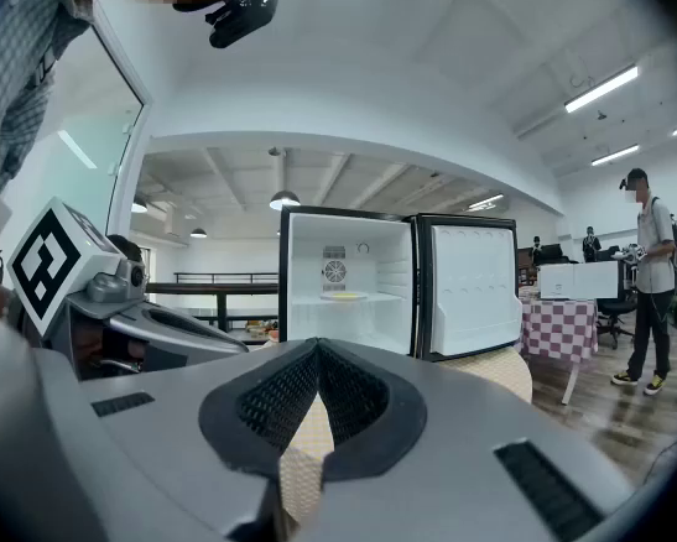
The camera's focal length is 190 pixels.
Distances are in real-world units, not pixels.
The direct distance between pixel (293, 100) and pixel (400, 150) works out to 3.4 ft.
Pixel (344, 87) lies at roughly 4.2 ft from the camera.
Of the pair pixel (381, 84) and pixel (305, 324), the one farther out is pixel (381, 84).
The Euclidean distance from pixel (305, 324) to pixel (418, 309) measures 1.3 ft.
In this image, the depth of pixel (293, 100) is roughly 3.8 ft.
